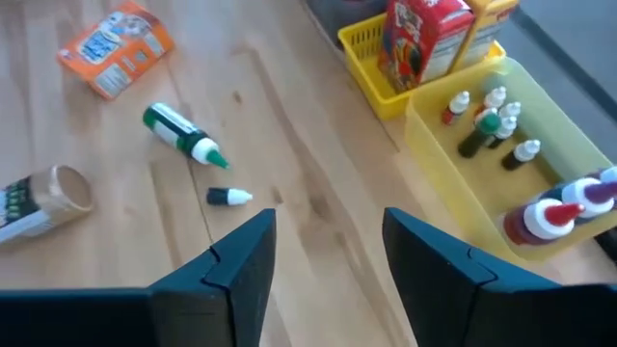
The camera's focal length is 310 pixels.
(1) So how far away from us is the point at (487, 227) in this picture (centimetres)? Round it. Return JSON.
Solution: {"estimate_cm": 26}
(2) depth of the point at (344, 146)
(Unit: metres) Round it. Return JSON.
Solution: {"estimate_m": 0.37}
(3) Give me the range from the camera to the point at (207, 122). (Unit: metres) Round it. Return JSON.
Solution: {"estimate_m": 0.39}
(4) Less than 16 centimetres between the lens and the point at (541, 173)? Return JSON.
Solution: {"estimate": false}
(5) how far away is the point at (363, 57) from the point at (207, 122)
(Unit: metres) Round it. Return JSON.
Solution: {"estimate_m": 0.22}
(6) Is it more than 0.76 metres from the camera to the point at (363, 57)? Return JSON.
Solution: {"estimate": false}
